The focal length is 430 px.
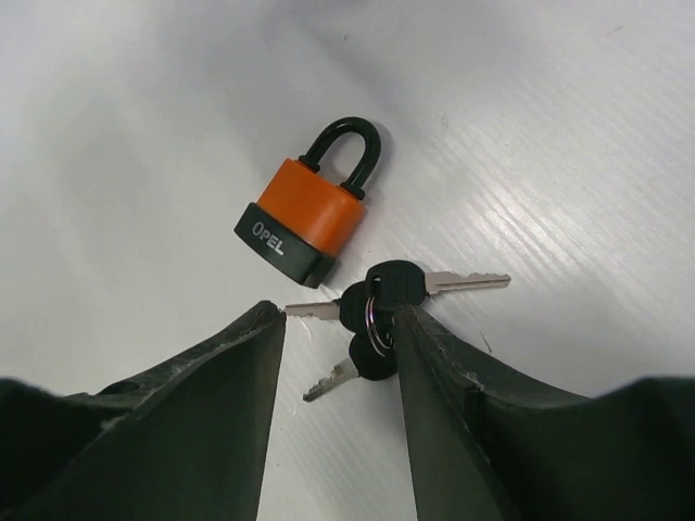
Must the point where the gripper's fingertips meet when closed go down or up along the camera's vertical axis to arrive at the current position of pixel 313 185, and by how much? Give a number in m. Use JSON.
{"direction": "up", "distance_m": 0.049}

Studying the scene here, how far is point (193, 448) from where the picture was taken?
6.4cm

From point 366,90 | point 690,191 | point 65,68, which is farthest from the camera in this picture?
point 65,68

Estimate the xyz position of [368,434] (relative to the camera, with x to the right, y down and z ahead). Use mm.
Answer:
(10, 76, 181)

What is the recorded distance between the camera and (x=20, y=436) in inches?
1.36

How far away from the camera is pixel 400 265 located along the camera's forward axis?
17.7cm

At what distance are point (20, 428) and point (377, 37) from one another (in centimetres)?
20.5

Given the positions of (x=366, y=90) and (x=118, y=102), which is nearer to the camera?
(x=366, y=90)

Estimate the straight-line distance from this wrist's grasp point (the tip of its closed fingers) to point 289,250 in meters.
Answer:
0.042

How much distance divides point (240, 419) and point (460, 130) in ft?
0.462

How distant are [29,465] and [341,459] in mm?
167

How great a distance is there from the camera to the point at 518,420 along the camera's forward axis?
0.048 m

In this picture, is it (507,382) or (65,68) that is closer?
(507,382)

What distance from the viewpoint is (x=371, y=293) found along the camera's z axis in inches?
6.92

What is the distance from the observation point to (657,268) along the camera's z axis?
143 mm

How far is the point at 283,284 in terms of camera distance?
207mm

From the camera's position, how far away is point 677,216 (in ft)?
0.467

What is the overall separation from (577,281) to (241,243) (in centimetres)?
15.3

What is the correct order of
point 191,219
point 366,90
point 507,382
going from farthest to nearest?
point 191,219, point 366,90, point 507,382

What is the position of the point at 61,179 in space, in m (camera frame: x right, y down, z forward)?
(-0.196, -0.054, 0.292)

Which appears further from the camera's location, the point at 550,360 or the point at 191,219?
the point at 191,219

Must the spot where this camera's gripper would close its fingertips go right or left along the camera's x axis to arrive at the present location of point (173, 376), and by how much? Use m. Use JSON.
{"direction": "left", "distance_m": 0.030}

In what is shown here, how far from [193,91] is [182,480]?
232 millimetres

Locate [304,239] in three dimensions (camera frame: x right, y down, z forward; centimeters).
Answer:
(-1.7, -0.7, 17.9)

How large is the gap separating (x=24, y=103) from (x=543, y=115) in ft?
1.193

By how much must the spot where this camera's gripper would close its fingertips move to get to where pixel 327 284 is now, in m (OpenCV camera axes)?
(-0.005, -0.006, 0.047)

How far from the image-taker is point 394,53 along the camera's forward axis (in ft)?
0.635
